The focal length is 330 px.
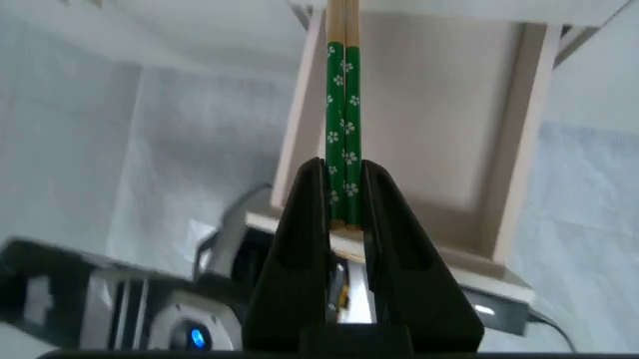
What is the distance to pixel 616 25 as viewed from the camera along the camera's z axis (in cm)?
38.7

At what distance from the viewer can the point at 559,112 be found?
730 millimetres

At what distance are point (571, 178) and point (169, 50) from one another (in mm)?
1098

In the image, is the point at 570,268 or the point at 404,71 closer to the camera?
the point at 404,71

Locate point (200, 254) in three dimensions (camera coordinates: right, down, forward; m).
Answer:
(-0.347, 0.226, 0.948)

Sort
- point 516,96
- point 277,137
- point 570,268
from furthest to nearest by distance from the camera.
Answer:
point 277,137 → point 570,268 → point 516,96

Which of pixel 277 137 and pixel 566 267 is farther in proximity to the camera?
pixel 277 137

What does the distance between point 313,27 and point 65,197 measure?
1.060 metres

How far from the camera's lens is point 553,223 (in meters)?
0.836

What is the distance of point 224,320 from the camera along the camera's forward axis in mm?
401

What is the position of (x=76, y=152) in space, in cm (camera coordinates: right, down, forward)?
(-81.1, -8.3, 108.1)

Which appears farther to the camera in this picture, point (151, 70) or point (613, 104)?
point (151, 70)

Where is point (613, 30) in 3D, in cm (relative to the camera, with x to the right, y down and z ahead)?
(35.7, -17.8, 39.7)

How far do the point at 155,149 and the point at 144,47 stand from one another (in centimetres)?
44.5

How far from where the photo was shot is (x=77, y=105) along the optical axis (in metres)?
1.043

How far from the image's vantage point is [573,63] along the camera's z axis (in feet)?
1.623

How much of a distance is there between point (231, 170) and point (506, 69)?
0.855 m

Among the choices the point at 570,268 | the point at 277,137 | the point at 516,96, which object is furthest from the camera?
the point at 277,137

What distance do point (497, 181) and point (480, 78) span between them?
0.622 feet

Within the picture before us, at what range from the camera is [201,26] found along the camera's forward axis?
0.641 meters

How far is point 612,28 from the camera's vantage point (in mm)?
393

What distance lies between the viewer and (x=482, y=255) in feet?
1.565

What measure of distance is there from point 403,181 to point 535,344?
61.1 cm
